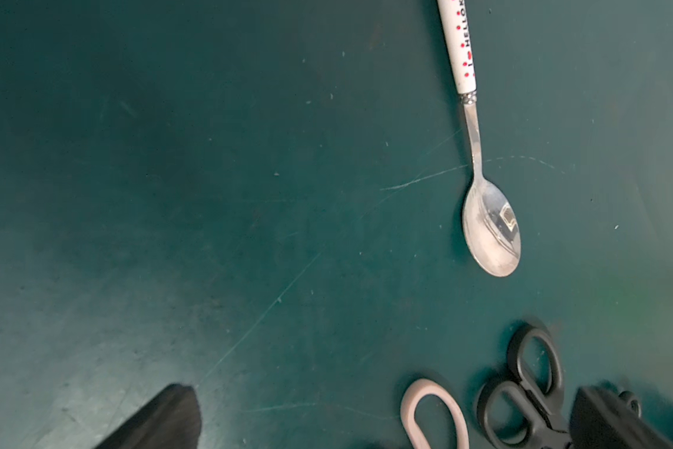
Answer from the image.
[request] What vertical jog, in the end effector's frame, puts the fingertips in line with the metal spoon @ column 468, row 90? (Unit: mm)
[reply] Up by 39 millimeters.
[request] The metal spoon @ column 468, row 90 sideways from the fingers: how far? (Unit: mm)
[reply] Right by 42 millimeters.
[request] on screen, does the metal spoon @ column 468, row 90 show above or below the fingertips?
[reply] Above.
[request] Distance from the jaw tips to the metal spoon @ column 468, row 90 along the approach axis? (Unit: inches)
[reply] 5.4 inches.
